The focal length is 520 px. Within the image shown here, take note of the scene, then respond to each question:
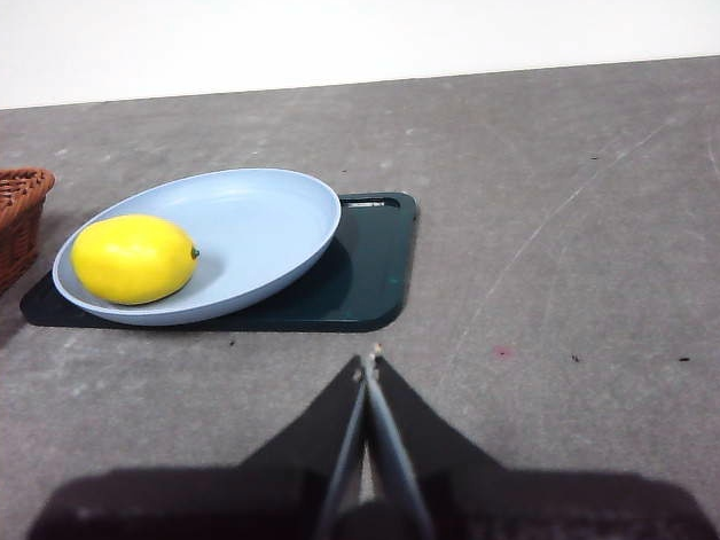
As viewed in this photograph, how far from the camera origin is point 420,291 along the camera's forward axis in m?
0.335

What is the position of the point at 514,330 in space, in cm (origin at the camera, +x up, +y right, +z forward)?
(-3.5, 8.9, 29.6)

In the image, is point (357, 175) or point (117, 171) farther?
point (117, 171)

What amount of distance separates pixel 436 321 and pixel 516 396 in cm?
6.9

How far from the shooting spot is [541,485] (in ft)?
0.183

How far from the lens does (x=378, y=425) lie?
4.15 inches

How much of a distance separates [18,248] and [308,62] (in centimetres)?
47.5

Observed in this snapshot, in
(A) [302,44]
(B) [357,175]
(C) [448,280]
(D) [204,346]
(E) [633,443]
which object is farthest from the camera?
(A) [302,44]

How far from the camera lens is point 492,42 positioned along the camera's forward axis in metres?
0.685

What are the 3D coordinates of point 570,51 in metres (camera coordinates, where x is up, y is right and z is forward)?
(0.287, 0.276, 0.677)

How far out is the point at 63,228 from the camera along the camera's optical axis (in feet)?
1.530

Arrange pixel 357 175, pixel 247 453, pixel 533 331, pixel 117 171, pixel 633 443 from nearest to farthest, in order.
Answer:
pixel 633 443
pixel 247 453
pixel 533 331
pixel 357 175
pixel 117 171

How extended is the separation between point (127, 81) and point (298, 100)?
11.15 inches

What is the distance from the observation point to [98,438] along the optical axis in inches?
10.61

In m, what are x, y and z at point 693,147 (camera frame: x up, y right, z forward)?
(0.108, 0.292, 0.451)

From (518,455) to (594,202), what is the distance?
24.0 cm

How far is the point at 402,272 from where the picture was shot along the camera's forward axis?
1.123ft

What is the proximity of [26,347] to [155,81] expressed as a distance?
559mm

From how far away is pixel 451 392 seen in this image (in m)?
0.266

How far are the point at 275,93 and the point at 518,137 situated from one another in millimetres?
375

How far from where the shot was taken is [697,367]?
0.259 metres

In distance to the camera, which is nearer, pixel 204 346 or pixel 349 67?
pixel 204 346

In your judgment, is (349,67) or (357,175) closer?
(357,175)
